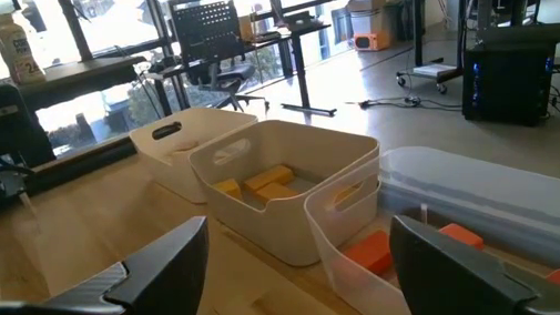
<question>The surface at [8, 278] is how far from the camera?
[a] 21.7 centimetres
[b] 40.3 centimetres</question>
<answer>[b] 40.3 centimetres</answer>
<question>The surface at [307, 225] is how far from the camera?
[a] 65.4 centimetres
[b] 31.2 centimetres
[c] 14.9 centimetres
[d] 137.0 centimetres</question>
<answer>[b] 31.2 centimetres</answer>
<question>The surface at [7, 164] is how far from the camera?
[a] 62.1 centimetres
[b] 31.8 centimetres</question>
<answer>[a] 62.1 centimetres</answer>
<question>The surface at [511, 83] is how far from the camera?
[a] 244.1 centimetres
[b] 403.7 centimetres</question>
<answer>[a] 244.1 centimetres</answer>
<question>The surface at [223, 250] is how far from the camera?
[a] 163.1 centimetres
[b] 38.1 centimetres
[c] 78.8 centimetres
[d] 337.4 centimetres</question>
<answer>[b] 38.1 centimetres</answer>
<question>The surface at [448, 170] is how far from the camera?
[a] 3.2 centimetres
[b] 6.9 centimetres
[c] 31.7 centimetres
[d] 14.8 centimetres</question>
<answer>[c] 31.7 centimetres</answer>
